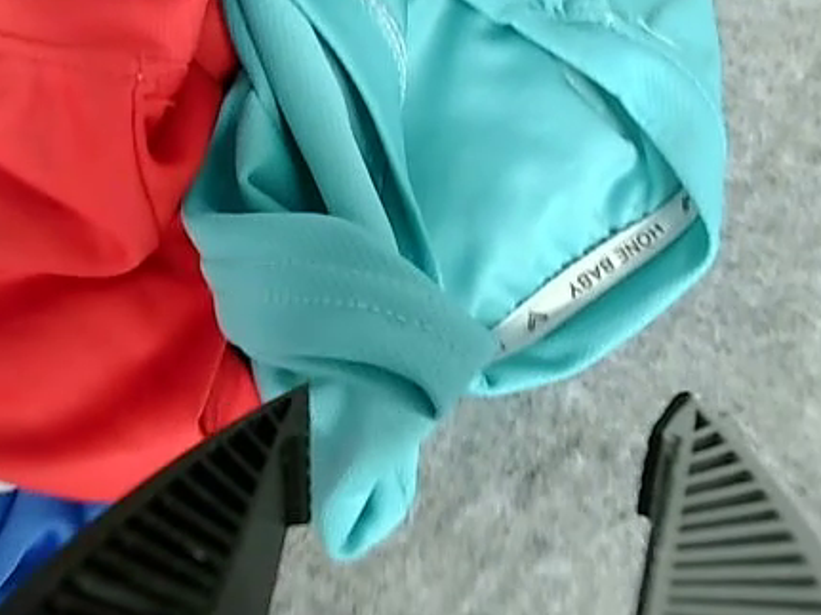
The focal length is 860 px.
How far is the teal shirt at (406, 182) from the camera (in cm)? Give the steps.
Actual span ≈ 11.8 cm
Opposite edges: (205, 170), (720, 201)
Span in pixels = sqrt((720 - 205)^2 + (201 - 170)^2) = 516 px
Depth = focal length * actual span / span in pixels = 860 * 11.8 / 516 = 19.7 cm
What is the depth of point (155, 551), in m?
0.09
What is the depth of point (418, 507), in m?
0.20
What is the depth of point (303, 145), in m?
0.18
